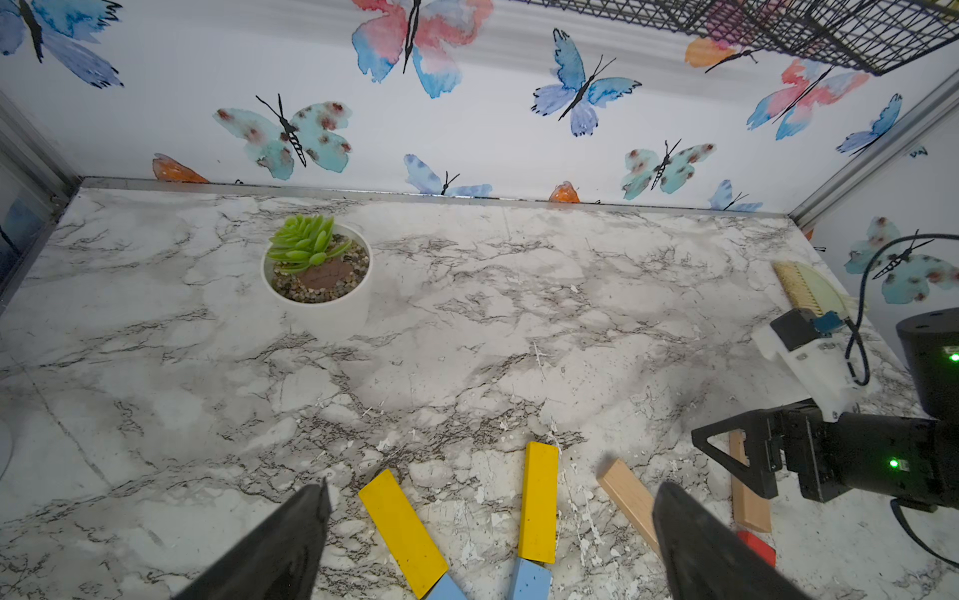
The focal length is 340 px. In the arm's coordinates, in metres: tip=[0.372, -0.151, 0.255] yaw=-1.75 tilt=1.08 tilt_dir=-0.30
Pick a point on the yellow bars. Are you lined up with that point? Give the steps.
Yellow bars: pixel (402, 532)
Where the gripper would land if it went straight down: (426, 531)
Offset right in the picture ≈ -0.019 m
Offset up in the picture ≈ 0.000 m
Picture right, in the arm's axes = (cos(yaw), sin(yaw)) = (cos(-1.75), sin(-1.75)) = (-0.178, -0.984)
Picture up, in the arm's axes = (-sin(yaw), cos(yaw)) = (0.984, -0.178)
Move = offset right × picture right + offset up × picture up = -0.019 × (-0.178, -0.984) + 0.000 × (0.984, -0.178) = (0.003, 0.019) m
Target = tip + move = (0.372, -0.151) + (0.003, 0.019) = (0.375, -0.132) m
Length of the move = √(0.003² + 0.019²) = 0.019 m
Lined up (within 0.02 m)? 0.019 < 0.02, so yes
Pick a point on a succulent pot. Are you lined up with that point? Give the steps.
Succulent pot: pixel (317, 269)
Where the gripper would land if it went straight down: (426, 531)
Offset right in the picture ≈ -0.117 m
Offset up in the picture ≈ 0.180 m
Picture right, in the arm's axes = (cos(yaw), sin(yaw)) = (cos(-1.75), sin(-1.75)) = (-0.178, -0.984)
Picture up, in the arm's axes = (-sin(yaw), cos(yaw)) = (0.984, -0.178)
Move = offset right × picture right + offset up × picture up = -0.117 × (-0.178, -0.984) + 0.180 × (0.984, -0.178) = (0.198, 0.083) m
Target = tip + move = (0.372, -0.151) + (0.198, 0.083) = (0.570, -0.068) m
Length of the move = √(0.198² + 0.083²) = 0.215 m
Lined up (within 0.02 m)? 0.215 ≥ 0.02, so no
